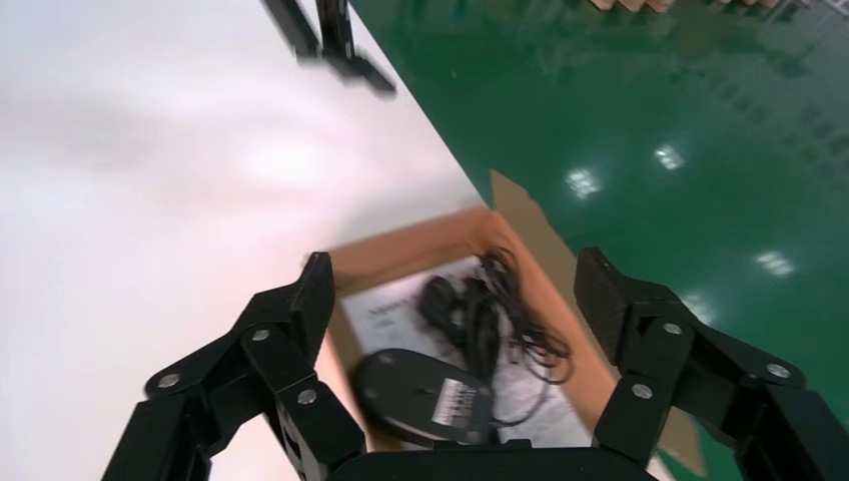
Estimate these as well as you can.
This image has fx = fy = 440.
What size is the black mouse along its longest edge?
A) 5.1 cm B) 10.3 cm
B
Need to know the nearer one: the box or the black mouse.
A) the box B) the black mouse
B
is the black mouse thinner than 3.4 cm across
A) No B) Yes
A
